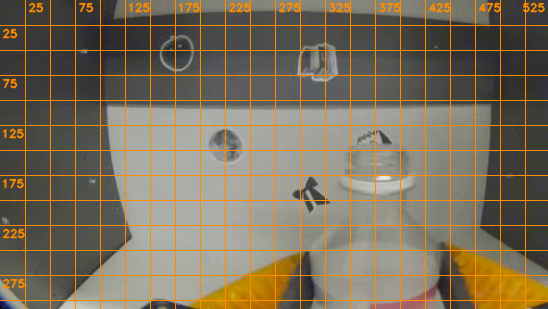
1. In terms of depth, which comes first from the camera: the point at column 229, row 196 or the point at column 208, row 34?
Going with the point at column 208, row 34.
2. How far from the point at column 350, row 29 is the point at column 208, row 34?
Estimated: 16 cm.
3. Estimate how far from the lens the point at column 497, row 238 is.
I'd say 32 cm.
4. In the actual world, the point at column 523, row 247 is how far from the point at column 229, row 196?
Estimated: 36 cm.
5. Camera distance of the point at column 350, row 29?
The point at column 350, row 29 sits about 31 cm away.
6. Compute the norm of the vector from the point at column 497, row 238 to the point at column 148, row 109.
My estimate is 48 cm.
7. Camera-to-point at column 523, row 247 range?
Approximately 26 cm.
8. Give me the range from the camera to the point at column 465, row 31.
Roughly 29 cm from the viewpoint.
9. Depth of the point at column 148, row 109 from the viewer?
It's 35 cm away.
